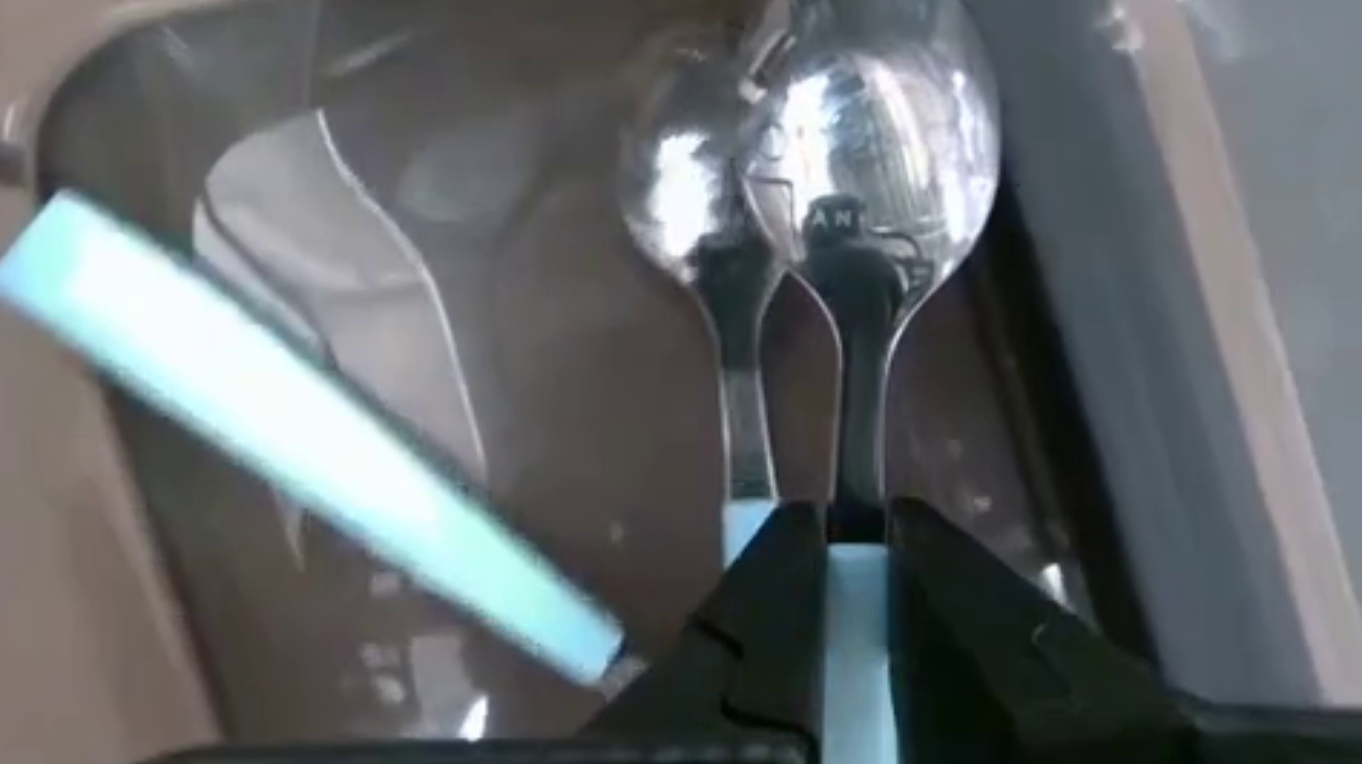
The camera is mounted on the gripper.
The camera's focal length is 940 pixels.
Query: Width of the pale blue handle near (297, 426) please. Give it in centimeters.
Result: Close to 1.5 cm.
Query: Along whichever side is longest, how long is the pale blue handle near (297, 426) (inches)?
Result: Around 3.5 in, longest side.
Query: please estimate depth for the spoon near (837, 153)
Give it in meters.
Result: I'd estimate 0.110 m.
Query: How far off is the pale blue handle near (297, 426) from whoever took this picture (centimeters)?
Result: Depth: 11.8 cm.
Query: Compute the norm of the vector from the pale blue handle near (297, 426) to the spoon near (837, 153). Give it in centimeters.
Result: Approximately 7.6 cm.
